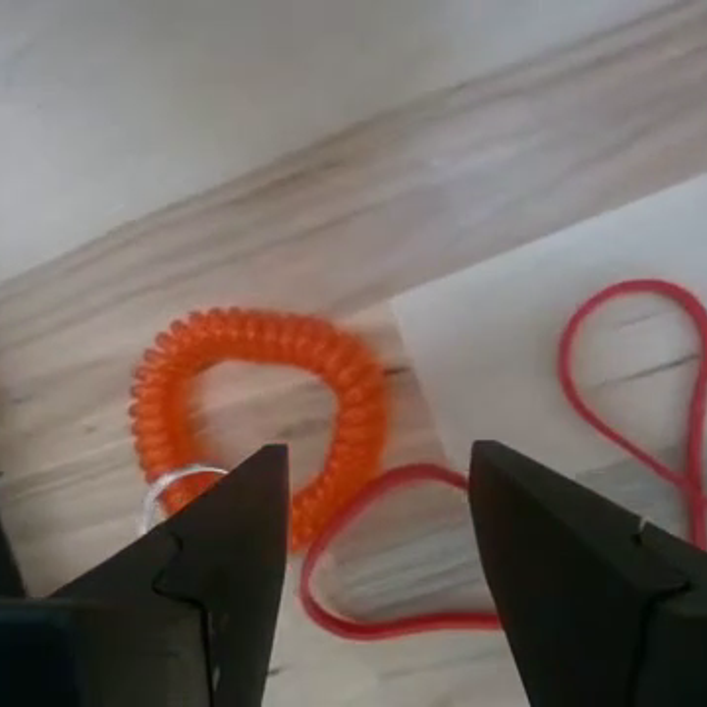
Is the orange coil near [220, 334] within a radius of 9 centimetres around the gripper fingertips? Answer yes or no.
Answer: yes
